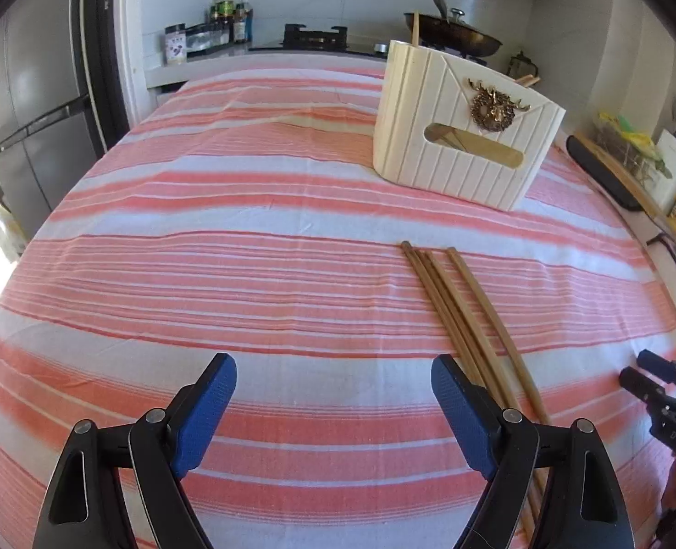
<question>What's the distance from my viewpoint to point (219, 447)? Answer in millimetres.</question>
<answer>99 millimetres</answer>
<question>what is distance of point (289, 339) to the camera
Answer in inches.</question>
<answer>5.4 inches</answer>
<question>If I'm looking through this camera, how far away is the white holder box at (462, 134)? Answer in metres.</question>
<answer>0.192 metres</answer>
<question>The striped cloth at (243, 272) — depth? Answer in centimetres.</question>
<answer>16.0 centimetres</answer>
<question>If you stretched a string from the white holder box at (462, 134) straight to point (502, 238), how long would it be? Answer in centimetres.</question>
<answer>9.3 centimetres</answer>
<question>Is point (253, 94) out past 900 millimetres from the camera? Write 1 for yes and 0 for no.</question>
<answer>0</answer>
